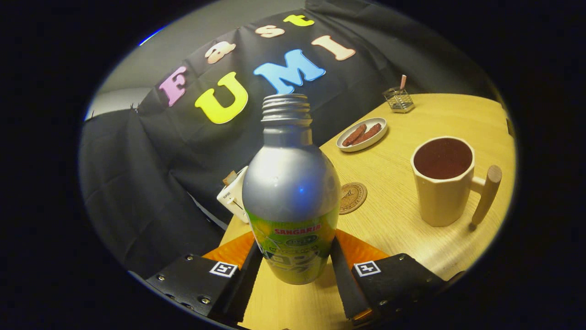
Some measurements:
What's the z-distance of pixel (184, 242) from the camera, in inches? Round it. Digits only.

22

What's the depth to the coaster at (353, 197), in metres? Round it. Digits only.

0.30

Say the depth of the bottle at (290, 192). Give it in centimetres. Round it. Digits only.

7

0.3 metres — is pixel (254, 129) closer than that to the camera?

nope

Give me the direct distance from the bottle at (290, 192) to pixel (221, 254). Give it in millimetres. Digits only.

82

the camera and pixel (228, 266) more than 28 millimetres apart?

yep

